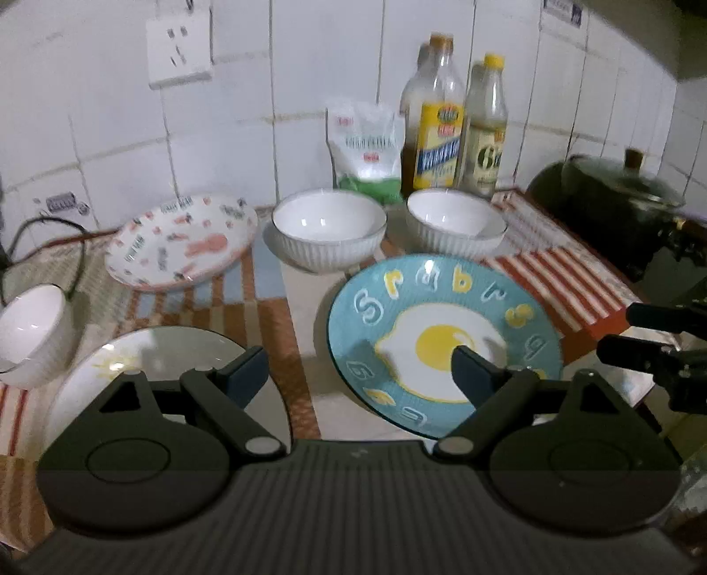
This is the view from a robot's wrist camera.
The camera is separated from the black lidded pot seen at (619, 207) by 39.9cm.
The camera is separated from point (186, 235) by 39.6cm.
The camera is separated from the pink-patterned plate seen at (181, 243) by 38.2cm.
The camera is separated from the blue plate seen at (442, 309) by 30.9cm.
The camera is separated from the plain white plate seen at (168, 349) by 22.3cm.
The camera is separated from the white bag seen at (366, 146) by 44.8cm.
